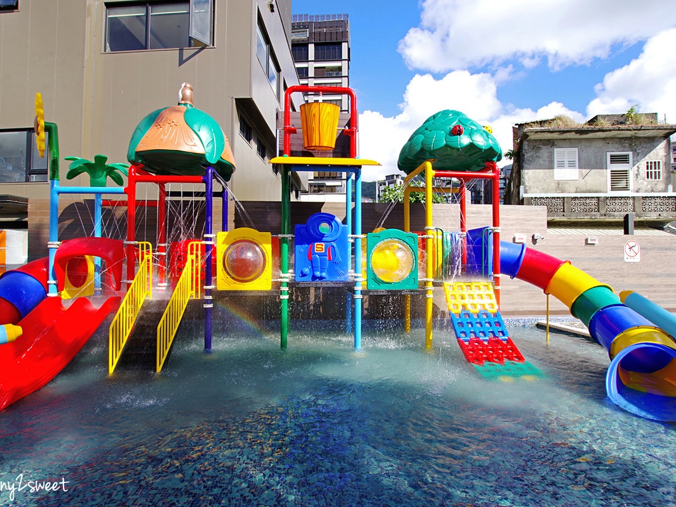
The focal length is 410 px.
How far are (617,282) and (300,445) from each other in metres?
12.7

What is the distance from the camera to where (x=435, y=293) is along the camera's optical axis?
11660 millimetres

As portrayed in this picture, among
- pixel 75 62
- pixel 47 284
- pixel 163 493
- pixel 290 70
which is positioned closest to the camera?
pixel 163 493

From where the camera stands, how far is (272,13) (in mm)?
16204

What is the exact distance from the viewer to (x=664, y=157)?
75.3 ft

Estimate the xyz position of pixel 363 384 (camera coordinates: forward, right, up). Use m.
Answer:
(6.40, 0.40, -2.07)

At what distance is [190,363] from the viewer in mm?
7457

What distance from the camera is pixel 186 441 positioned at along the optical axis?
4432 mm

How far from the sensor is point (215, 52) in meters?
13.1

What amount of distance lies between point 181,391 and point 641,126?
26.5m

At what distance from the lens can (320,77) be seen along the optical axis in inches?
2628

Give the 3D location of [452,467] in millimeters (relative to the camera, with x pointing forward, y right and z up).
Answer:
(4092, 1138, -2139)

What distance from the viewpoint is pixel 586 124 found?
2466cm

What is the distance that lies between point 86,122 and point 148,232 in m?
5.23

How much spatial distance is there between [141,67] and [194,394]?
11.8m

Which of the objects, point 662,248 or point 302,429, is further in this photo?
point 662,248

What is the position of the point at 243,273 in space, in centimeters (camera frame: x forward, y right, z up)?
(822, -195, -41)

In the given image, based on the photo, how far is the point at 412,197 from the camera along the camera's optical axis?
128 ft

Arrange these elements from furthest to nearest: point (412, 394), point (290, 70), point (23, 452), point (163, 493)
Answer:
point (290, 70) → point (412, 394) → point (23, 452) → point (163, 493)

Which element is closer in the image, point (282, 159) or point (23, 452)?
point (23, 452)

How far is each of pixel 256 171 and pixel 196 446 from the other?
523 inches

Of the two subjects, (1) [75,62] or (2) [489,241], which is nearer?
(2) [489,241]

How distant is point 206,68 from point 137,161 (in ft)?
21.0
